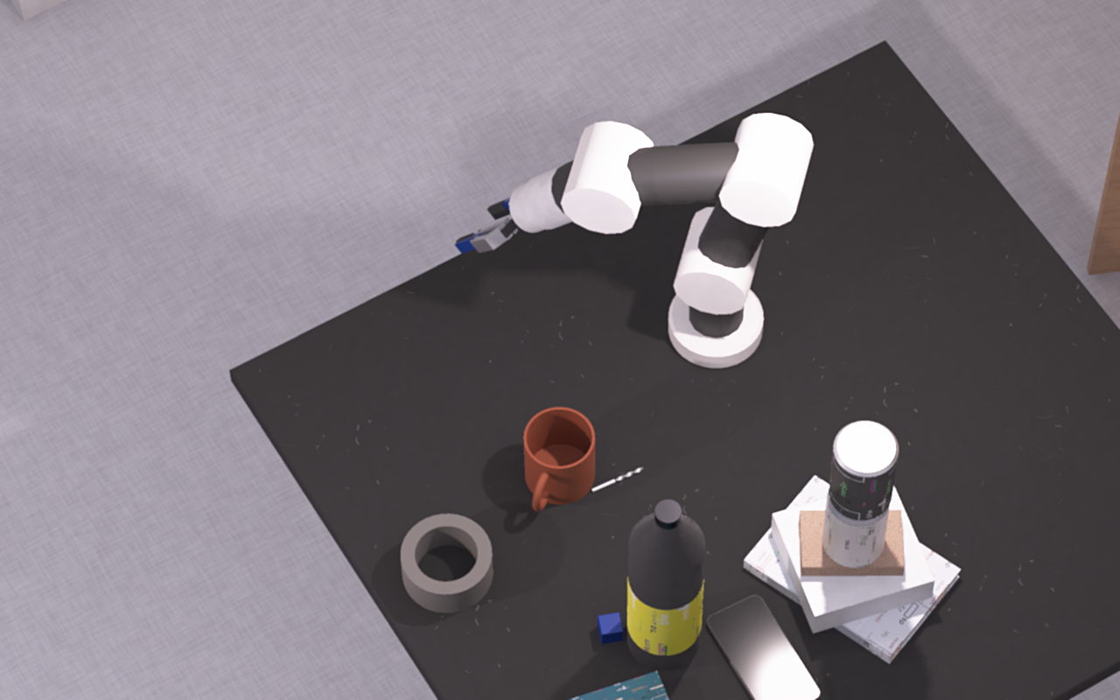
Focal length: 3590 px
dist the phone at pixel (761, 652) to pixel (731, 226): 0.51 meters.
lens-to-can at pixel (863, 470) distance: 4.06 meters.
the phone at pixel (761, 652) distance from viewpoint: 4.28 meters.
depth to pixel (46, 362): 5.34 meters.
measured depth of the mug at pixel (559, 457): 4.42 meters.
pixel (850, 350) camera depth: 4.51 meters.
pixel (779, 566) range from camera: 4.32 meters.
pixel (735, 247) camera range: 4.29 meters.
